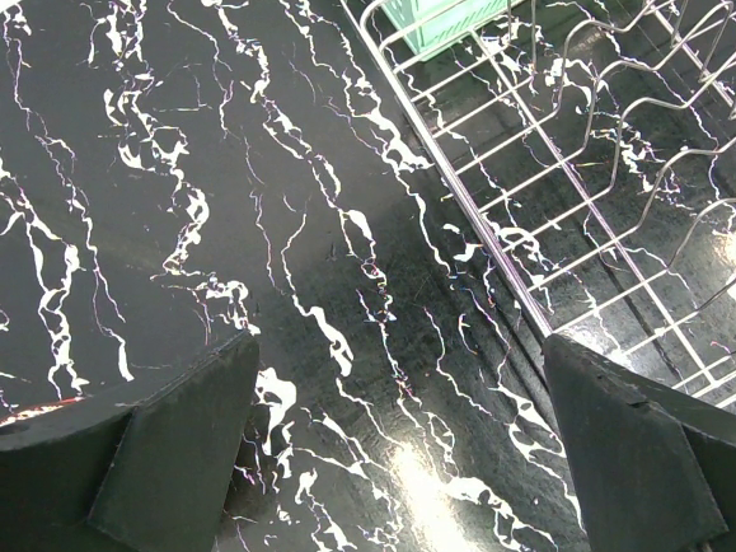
> How far away from the fingertips is the rack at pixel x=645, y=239?
24 cm.
